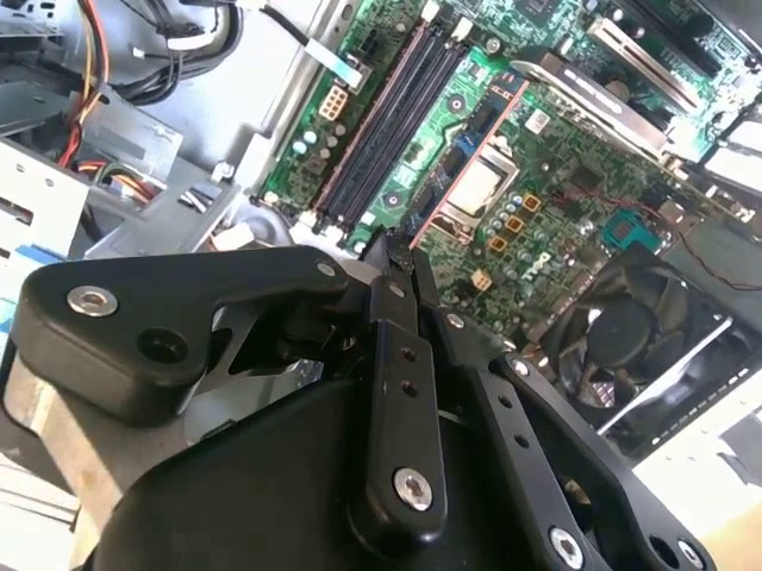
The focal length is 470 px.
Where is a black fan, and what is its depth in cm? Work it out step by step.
Position in the image: (631, 327)
Opposite edges: (563, 385), (680, 278)
Size in the image = sqrt((680 - 563)**2 + (385 - 278)**2) = 159 px
True size ~ 8.9 cm
Distance from the camera = focal length * true size / size in the image = 470 * 8.9 / 159 = 26.3 cm
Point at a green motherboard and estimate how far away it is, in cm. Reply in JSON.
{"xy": [551, 217], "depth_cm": 33.9}
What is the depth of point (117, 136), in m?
0.27
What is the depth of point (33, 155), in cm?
17.1
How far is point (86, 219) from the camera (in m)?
0.23
